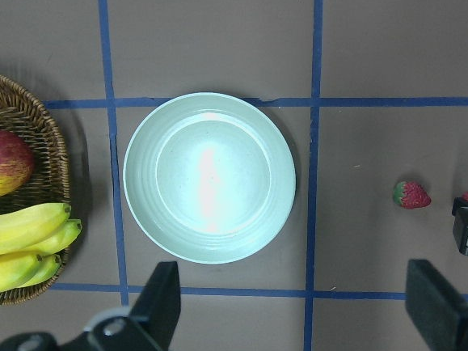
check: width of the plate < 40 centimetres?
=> Yep
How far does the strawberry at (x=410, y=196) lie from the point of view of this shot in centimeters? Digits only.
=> 41.4
